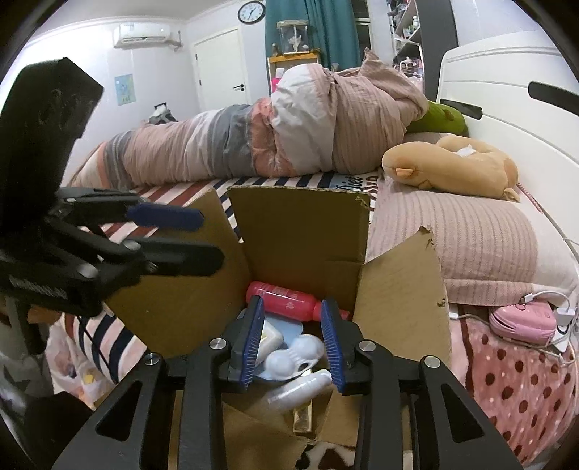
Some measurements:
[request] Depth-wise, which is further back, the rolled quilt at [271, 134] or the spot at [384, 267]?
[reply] The rolled quilt at [271, 134] is further away.
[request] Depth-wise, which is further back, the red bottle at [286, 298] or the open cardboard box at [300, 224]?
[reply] The red bottle is further away.
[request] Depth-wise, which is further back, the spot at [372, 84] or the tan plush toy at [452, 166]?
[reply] The spot at [372, 84] is further away.
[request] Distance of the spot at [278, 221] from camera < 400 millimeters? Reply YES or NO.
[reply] YES
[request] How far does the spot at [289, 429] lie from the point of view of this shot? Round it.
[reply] 17 centimeters from the camera.
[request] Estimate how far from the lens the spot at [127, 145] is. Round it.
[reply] 65 centimeters, roughly.
